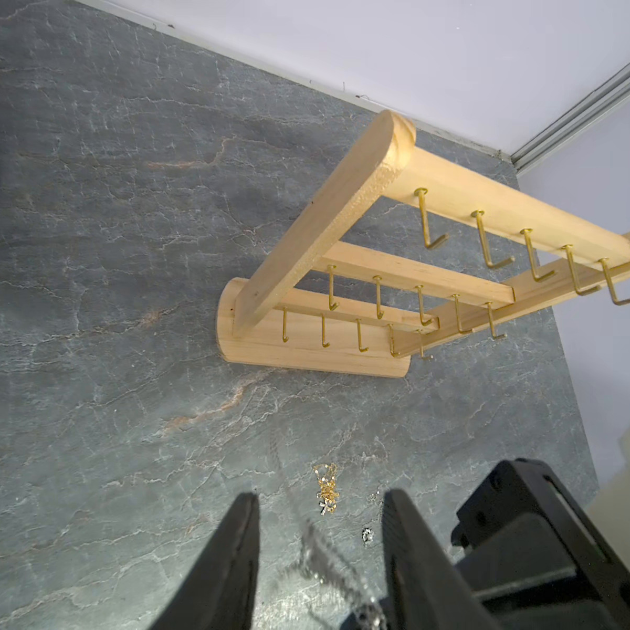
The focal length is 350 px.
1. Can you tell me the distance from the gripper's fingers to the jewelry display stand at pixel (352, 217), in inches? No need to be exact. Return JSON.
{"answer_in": 5}
